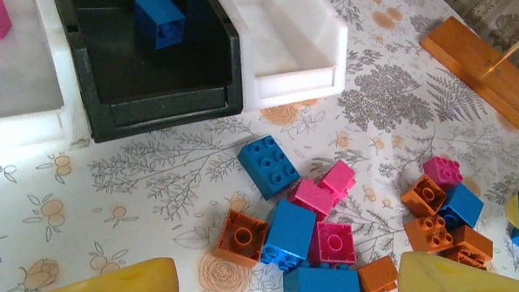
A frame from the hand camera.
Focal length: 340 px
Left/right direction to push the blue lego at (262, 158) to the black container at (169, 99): left.
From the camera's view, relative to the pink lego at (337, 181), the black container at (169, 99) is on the left.
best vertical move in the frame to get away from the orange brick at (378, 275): up
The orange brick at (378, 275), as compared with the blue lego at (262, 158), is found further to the right in the image.
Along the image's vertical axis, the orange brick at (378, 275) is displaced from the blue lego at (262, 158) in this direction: down.
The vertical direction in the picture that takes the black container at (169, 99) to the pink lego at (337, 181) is down.
